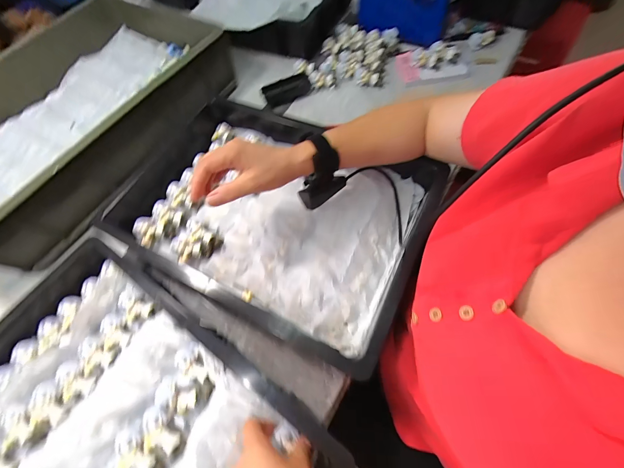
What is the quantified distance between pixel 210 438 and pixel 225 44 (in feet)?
2.131

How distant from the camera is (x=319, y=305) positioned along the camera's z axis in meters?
0.367

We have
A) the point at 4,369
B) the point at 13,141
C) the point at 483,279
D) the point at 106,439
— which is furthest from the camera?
the point at 13,141

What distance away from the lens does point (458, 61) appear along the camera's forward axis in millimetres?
534

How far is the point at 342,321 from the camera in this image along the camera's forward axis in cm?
35.9

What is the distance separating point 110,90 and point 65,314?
523mm

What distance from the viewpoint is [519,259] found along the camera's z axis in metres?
0.199

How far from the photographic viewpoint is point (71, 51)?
0.630 meters

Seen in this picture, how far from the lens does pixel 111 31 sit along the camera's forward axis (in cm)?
65.4

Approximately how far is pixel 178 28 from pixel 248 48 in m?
0.174

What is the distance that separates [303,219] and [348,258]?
106 mm

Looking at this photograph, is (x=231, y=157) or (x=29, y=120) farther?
(x=29, y=120)

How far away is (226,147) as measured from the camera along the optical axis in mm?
310

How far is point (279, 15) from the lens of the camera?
55.0 cm

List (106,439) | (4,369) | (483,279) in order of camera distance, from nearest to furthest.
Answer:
(483,279) < (106,439) < (4,369)

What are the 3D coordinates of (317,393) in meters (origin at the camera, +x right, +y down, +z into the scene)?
(0.007, 0.206, 0.348)

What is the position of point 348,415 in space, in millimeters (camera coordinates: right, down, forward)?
(59, 293, 434)

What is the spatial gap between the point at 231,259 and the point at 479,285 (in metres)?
0.331

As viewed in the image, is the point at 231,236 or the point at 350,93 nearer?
the point at 231,236

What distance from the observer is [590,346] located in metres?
0.159

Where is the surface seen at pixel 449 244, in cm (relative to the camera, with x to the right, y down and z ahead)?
(12.4, 0.9, 24.2)

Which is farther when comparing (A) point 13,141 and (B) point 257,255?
(A) point 13,141

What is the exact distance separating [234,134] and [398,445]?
1.974 feet
